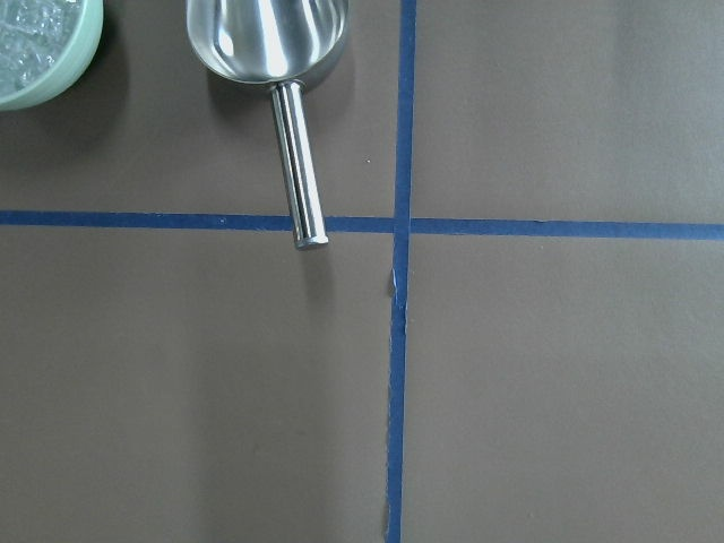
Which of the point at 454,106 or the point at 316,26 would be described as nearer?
the point at 316,26

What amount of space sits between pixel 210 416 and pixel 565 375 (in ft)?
0.766

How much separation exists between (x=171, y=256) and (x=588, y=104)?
289 mm

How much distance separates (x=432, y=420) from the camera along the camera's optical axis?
34.2 cm

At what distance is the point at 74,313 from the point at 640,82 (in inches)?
15.80

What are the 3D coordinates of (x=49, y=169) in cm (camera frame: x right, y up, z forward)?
(-21.1, 6.8, 35.1)

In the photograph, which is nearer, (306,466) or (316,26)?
(316,26)

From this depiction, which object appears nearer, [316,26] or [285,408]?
[316,26]

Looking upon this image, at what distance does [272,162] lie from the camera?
345 mm

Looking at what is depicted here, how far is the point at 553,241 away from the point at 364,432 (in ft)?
0.573

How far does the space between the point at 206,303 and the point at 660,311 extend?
294 millimetres

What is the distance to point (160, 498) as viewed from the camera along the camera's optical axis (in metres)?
0.350

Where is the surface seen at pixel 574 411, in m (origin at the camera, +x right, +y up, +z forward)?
(0.136, -0.091, 0.337)

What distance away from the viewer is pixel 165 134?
1.140 ft

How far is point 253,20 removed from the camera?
0.322 m

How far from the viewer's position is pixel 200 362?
0.348 meters

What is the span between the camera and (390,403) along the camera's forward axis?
0.343m

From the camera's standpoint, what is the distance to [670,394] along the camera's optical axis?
33.5 centimetres

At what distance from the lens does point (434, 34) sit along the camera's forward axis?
1.112ft

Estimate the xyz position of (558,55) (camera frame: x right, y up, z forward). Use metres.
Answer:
(0.125, 0.137, 0.336)

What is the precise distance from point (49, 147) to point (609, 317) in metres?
0.386
